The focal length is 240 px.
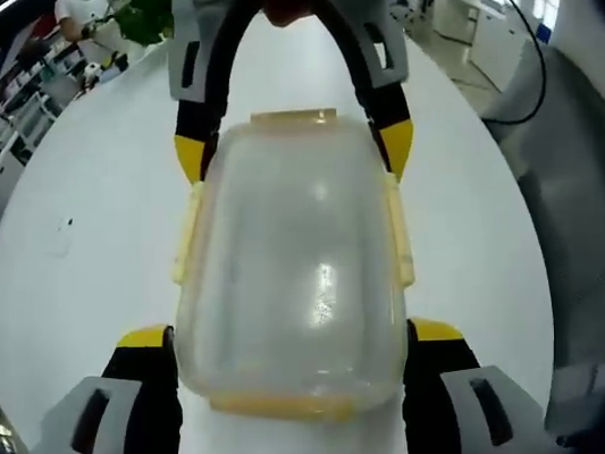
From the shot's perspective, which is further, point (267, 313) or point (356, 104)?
point (356, 104)

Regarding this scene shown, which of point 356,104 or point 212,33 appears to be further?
point 356,104

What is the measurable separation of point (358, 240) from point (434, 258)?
0.276 feet

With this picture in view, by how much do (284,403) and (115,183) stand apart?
12.48 inches

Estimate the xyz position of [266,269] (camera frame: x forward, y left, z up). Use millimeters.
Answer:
(139, 21, -25)

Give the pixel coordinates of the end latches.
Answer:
(293, 119)

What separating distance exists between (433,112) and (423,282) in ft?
0.727

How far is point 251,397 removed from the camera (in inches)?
3.92

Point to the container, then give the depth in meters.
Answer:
(295, 265), 0.141 meters

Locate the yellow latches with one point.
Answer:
(400, 230)

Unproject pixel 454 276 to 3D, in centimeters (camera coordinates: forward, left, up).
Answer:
(16.7, -12.6, -4.2)

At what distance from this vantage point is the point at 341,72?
1.009 ft

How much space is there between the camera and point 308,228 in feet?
0.491

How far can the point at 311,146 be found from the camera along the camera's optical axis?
0.168 m

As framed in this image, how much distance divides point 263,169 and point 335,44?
1.242 ft

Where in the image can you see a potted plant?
(145, 9)

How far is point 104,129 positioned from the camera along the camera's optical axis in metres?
0.317

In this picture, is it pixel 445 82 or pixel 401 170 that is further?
pixel 445 82

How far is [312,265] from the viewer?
0.141 meters

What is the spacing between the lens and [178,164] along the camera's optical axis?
0.244m

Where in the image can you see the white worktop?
(77, 247)

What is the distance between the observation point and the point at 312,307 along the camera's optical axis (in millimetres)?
130
